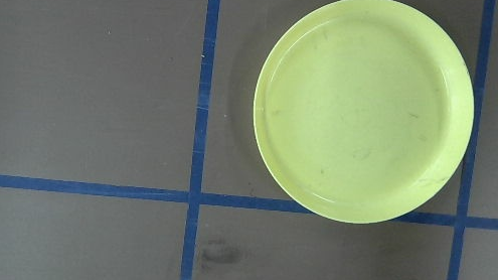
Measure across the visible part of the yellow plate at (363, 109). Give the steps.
Real span ~ 18.6 cm
Edge pixels: (253, 110), (474, 110)
Span in pixels = 474 - 253 = 221 px
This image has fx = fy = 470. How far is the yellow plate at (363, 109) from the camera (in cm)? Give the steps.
Distance = focal length * real span / span in pixels = 470 * 18.6 / 221 = 39.6 cm
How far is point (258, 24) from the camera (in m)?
0.386
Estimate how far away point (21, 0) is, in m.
0.373
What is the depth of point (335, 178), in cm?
39.6
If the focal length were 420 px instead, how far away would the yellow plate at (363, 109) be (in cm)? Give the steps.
Distance = focal length * real span / span in pixels = 420 * 18.6 / 221 = 35.3 cm
